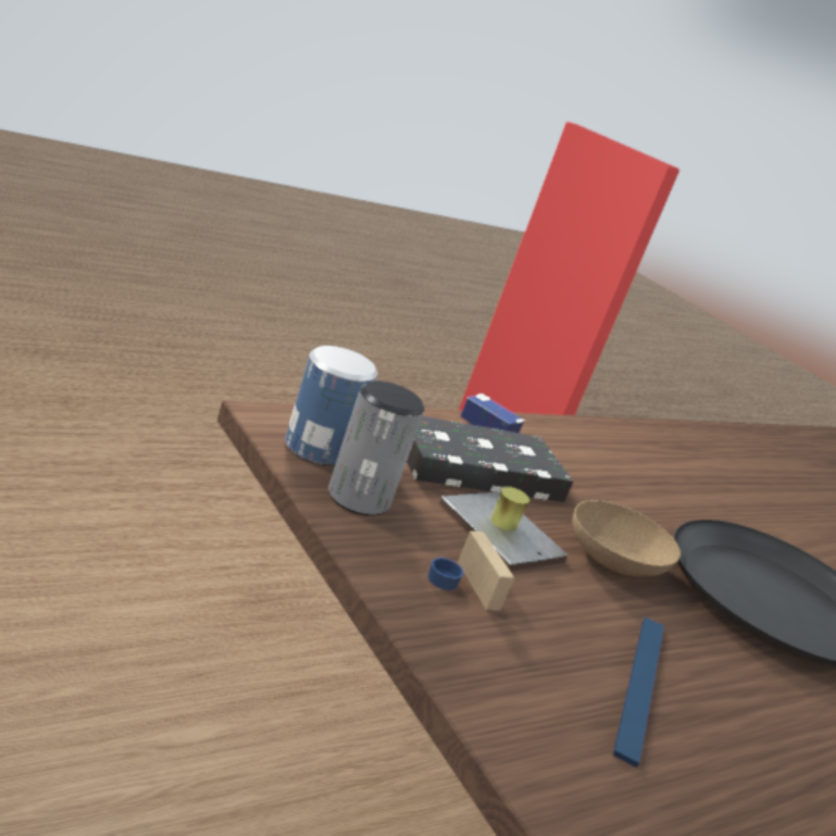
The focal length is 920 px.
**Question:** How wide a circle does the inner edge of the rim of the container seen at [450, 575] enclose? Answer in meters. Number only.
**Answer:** 0.03

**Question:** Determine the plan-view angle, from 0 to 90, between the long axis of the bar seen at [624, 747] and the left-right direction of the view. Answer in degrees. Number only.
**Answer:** 70

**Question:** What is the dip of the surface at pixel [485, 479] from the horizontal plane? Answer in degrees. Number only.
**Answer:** 90

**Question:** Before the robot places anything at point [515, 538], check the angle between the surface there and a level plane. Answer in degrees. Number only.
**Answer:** 1

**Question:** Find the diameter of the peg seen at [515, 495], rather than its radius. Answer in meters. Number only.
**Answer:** 0.03

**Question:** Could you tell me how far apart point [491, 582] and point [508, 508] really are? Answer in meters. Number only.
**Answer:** 0.14

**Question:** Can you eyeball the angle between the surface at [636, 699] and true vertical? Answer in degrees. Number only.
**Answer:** 89

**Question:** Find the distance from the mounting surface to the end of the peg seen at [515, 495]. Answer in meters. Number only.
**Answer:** 0.03

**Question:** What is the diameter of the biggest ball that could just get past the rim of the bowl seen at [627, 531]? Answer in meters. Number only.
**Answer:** 0.12

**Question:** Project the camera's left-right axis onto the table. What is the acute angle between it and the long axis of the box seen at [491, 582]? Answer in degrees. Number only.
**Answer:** 70

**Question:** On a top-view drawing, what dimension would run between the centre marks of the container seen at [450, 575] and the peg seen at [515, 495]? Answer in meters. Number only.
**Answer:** 0.14

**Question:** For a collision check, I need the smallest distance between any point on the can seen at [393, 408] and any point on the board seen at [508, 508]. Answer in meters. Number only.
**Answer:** 0.06

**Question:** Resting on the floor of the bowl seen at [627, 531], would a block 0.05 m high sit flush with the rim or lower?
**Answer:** No

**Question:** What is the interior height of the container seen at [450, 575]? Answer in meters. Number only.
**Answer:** 0.01

